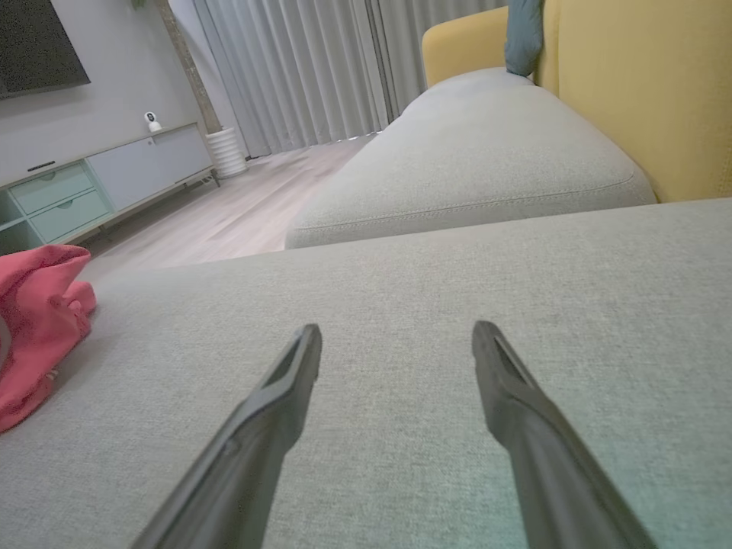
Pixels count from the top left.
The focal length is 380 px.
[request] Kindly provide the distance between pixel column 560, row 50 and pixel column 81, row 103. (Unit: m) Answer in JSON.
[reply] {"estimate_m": 2.81}
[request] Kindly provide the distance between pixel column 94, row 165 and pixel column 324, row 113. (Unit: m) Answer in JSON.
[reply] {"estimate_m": 2.11}
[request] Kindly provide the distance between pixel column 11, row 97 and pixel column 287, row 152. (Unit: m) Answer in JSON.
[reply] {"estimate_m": 2.22}
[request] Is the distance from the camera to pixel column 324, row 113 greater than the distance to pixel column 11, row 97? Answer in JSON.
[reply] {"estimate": true}
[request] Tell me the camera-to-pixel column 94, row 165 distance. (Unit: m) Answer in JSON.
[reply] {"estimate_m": 2.19}
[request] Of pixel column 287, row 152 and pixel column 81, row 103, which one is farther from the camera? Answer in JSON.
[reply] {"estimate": "pixel column 287, row 152"}
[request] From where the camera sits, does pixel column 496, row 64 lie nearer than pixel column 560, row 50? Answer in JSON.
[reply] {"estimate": false}
